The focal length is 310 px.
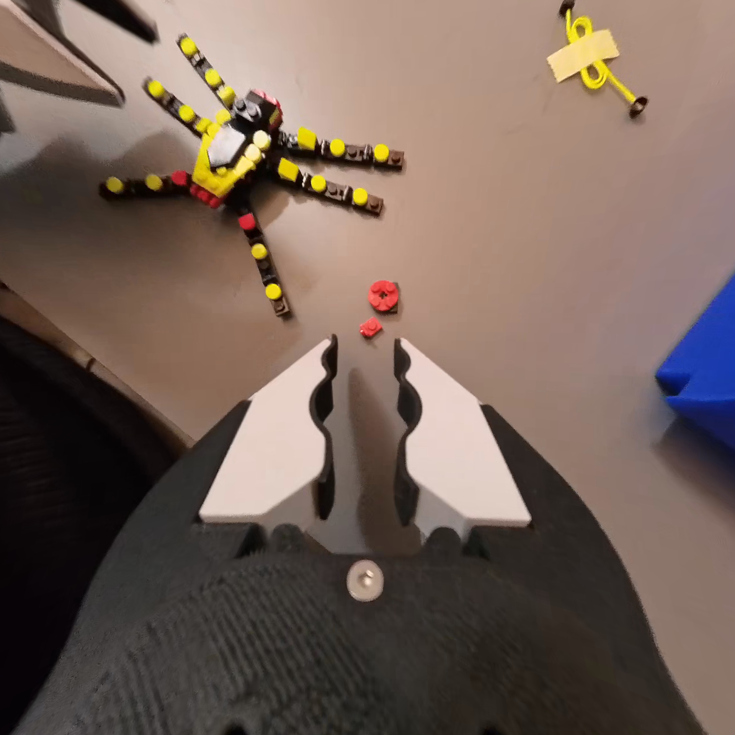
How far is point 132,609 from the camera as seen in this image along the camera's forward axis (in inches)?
1.96

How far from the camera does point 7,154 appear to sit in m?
0.188

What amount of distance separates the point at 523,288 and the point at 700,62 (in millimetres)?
149

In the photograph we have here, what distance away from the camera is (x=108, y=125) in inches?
7.25

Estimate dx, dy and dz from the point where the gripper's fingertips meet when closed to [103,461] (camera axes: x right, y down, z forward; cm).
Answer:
(-14.7, 6.7, 1.9)

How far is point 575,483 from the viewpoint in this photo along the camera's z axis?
0.161m

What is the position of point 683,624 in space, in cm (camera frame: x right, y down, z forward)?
(15.9, 12.9, 15.5)

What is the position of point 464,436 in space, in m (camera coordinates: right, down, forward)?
(0.026, 0.018, 0.082)

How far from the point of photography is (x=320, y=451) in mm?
77

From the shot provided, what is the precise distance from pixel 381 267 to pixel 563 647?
161mm

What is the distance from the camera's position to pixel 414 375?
106 millimetres

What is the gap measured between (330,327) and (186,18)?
0.205 m

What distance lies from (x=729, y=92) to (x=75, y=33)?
37.1 centimetres

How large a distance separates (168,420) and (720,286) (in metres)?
0.313

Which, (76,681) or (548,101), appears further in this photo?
(548,101)

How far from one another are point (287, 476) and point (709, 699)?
0.249 meters

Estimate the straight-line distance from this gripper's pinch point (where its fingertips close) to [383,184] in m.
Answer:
0.091

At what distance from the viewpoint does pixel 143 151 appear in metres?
0.182

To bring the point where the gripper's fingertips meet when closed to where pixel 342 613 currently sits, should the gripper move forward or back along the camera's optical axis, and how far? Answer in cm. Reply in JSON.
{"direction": "back", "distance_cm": 10.6}

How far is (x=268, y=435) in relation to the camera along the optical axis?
82 millimetres

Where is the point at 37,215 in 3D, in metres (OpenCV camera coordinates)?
(-0.198, -0.091, 0.185)

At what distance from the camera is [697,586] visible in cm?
15.5

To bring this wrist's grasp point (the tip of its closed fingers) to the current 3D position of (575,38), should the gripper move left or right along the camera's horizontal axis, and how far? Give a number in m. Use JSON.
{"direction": "right", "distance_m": 0.111}

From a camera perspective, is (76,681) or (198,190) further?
(198,190)
